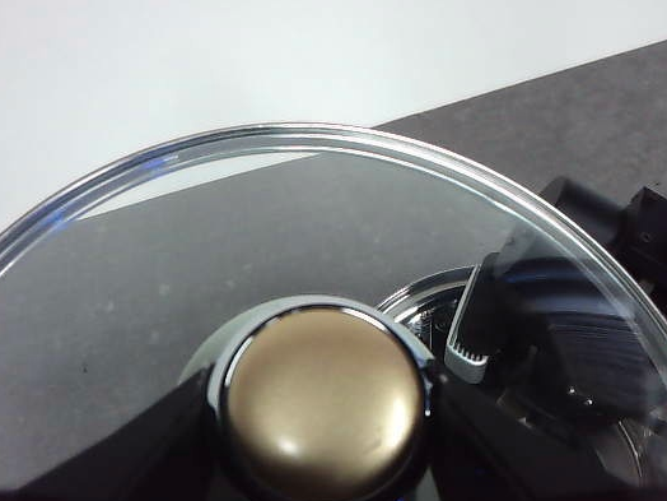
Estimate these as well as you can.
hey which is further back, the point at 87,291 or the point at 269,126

The point at 87,291

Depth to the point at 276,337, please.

0.114 m

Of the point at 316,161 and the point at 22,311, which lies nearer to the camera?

The point at 22,311

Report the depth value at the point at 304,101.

0.826 m

